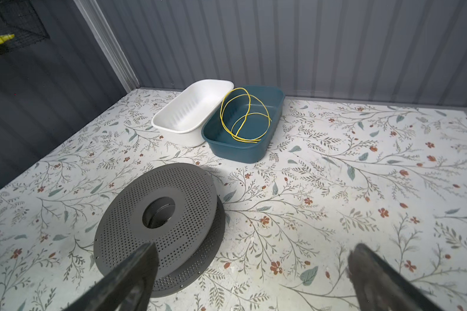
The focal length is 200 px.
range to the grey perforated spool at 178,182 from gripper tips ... 31.1 centimeters
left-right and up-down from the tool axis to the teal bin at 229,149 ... 4.8 centimeters to the left / 12.1 centimeters down
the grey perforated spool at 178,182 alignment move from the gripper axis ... 13.7 centimeters to the left / 14.3 centimeters down
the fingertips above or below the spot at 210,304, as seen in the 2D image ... above
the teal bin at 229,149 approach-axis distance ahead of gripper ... 32.0 centimeters
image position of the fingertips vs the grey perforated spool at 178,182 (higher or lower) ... lower
